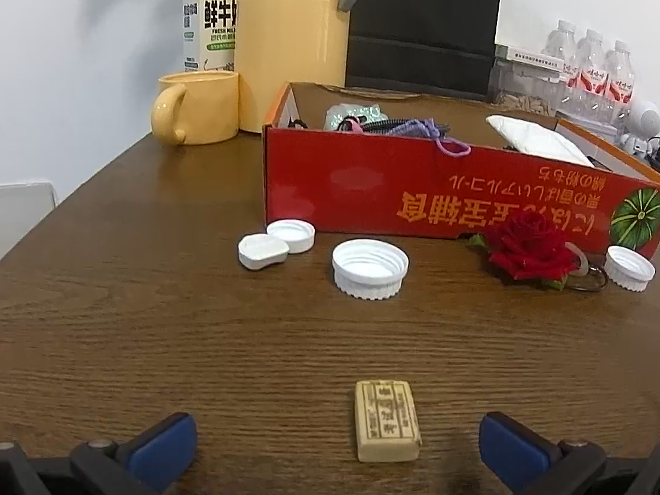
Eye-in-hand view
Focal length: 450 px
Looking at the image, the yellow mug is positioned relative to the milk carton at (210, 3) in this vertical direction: down.
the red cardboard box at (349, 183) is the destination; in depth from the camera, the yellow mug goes closer
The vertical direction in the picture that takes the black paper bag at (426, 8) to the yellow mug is down.
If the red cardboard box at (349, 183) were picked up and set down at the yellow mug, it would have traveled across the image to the left.
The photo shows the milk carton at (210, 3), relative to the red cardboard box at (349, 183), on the left.
